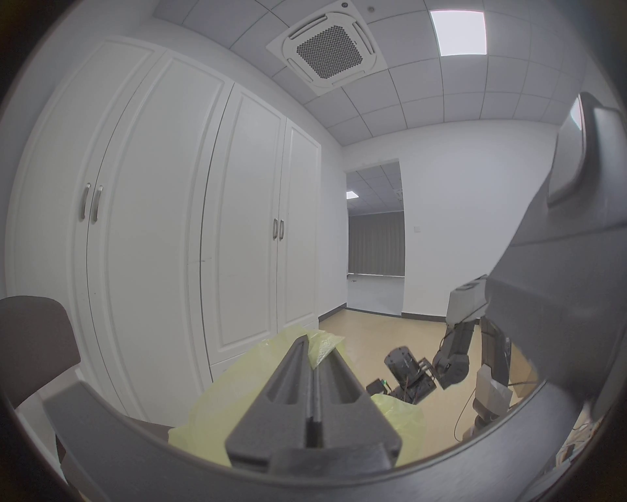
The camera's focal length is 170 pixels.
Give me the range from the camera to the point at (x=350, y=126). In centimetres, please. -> approximately 228cm
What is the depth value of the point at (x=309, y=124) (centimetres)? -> approximately 203cm
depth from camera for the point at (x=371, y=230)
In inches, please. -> approximately 202in
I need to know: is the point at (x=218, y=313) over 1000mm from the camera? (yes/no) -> no
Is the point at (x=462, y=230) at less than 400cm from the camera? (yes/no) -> yes
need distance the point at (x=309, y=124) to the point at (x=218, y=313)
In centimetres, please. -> approximately 250cm
